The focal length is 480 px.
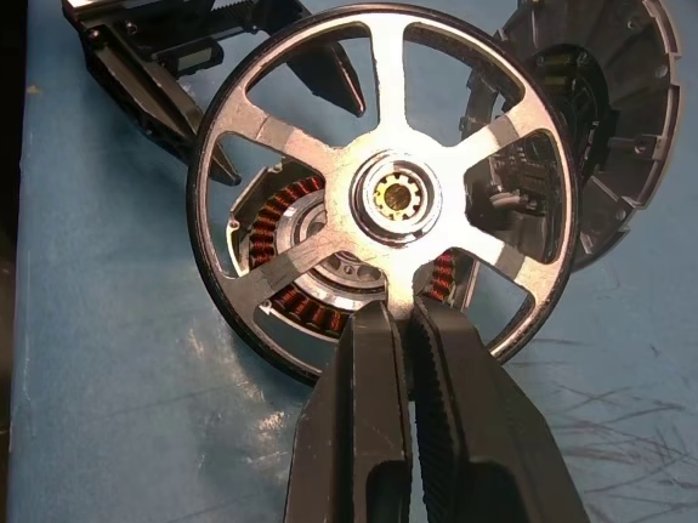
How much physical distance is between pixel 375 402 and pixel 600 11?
0.127 meters

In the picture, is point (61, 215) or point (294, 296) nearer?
point (294, 296)

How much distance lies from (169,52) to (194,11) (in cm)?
2.3

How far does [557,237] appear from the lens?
0.107m

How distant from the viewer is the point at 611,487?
174mm

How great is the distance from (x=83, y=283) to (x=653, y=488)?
0.231 metres

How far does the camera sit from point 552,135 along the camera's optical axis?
0.344ft

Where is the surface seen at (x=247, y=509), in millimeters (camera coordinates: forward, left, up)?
(154, 33, -80)

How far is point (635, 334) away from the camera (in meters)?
0.217

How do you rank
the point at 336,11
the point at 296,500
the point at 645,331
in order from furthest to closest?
1. the point at 645,331
2. the point at 336,11
3. the point at 296,500

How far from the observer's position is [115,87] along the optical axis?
18.0 centimetres

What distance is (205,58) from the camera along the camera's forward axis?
21.5cm

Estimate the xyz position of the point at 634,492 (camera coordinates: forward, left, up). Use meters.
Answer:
(0.175, -0.105, -0.085)

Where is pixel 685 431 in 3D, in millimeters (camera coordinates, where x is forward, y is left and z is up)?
(193, -136, -69)

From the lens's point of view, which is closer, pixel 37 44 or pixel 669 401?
pixel 669 401

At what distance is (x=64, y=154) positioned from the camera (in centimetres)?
22.0

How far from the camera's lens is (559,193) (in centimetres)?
10.7

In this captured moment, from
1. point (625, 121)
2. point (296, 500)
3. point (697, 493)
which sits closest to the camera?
point (296, 500)

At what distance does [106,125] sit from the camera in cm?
23.5

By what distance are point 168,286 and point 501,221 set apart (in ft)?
0.428

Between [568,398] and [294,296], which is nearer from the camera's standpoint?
[294,296]

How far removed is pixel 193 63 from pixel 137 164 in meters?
0.054

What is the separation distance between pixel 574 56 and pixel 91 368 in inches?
7.48
